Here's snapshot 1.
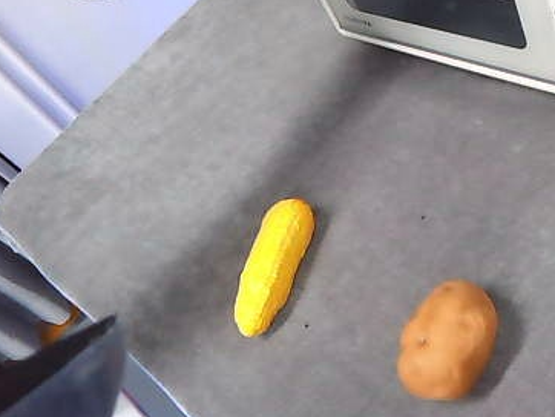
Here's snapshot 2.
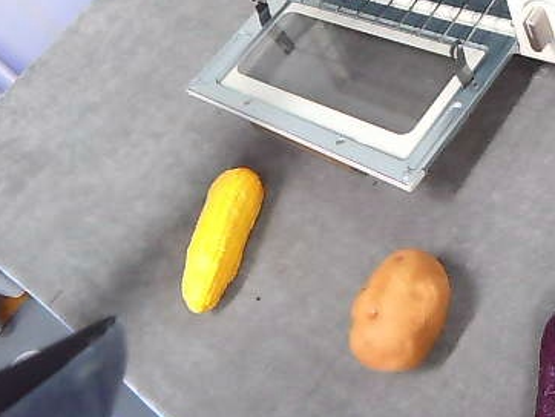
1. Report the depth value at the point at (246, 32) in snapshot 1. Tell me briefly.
The depth is 91 centimeters.
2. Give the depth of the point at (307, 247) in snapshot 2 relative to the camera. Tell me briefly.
Estimated at 59 centimeters.
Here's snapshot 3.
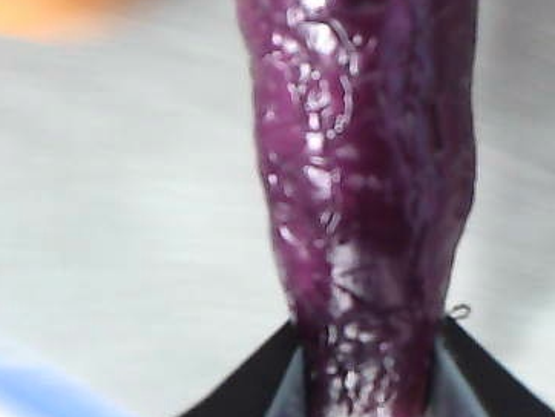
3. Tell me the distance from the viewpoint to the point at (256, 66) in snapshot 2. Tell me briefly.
I'd estimate 74 centimeters.
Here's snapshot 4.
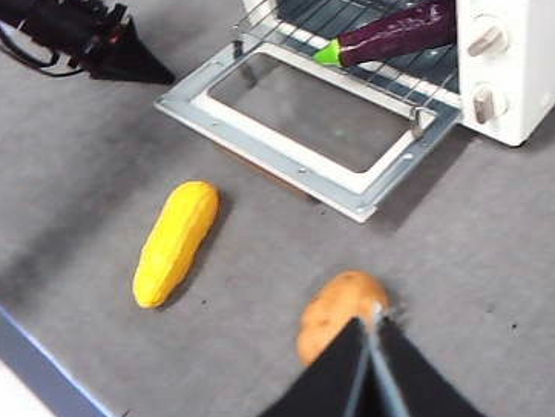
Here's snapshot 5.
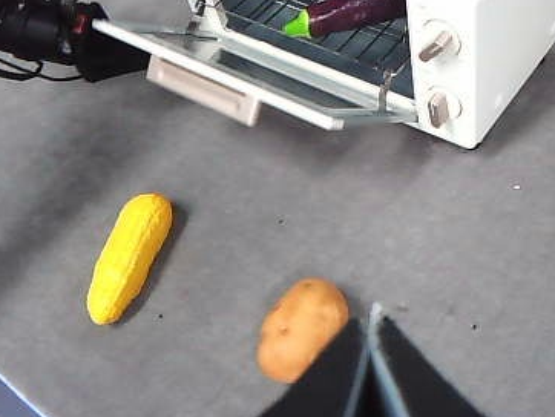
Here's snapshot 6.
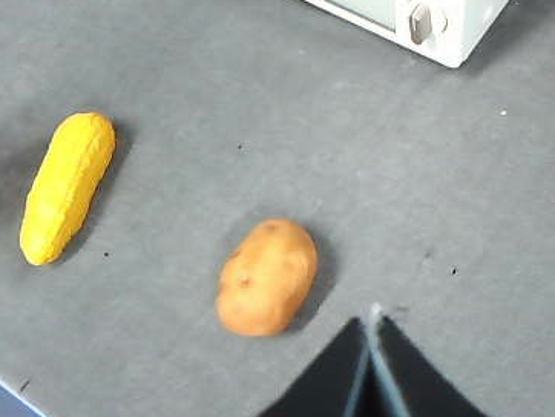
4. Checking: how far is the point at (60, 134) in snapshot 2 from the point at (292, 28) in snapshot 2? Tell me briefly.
Straight line: 30 centimeters.
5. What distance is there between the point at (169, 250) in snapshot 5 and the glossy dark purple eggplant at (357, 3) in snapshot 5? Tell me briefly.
Somewhere around 30 centimeters.
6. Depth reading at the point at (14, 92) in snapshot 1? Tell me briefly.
156 centimeters, roughly.
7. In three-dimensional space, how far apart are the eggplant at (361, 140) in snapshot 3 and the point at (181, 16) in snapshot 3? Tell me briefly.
Just about 13 centimeters.
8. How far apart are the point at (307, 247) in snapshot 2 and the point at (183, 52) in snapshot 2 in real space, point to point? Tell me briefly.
I'd say 33 centimeters.
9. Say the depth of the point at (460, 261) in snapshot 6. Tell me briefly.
I'd say 53 centimeters.
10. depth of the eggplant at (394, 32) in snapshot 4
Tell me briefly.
That's 64 centimeters.
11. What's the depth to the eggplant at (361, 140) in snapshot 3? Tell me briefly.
I'd say 10 centimeters.
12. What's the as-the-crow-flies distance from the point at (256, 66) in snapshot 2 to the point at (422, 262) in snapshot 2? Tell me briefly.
35 centimeters or so.
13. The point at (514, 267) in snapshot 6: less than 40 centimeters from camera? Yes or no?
No
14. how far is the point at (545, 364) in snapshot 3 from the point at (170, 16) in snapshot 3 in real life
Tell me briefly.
About 14 centimeters.
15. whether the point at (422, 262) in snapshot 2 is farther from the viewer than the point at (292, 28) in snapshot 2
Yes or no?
No
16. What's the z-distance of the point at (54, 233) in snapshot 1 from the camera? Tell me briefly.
About 85 centimeters.
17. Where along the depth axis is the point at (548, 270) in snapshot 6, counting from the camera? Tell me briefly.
Depth: 51 centimeters.
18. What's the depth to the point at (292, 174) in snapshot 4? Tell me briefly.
Maybe 66 centimeters.
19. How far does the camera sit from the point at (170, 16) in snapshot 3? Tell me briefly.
21 centimeters.
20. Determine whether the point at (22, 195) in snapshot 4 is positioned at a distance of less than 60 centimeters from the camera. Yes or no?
No
